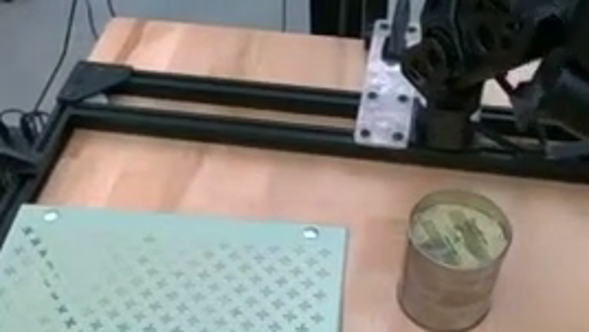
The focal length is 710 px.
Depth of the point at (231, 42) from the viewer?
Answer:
808 millimeters.
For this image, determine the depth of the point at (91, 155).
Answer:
700 millimeters.
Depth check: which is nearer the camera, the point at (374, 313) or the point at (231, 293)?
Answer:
The point at (231, 293).
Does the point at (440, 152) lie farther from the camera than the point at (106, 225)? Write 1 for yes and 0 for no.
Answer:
1
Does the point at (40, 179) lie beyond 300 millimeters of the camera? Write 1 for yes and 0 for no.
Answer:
1
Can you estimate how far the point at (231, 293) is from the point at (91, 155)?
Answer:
323 millimeters.
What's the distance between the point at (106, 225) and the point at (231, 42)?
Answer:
384 millimeters.
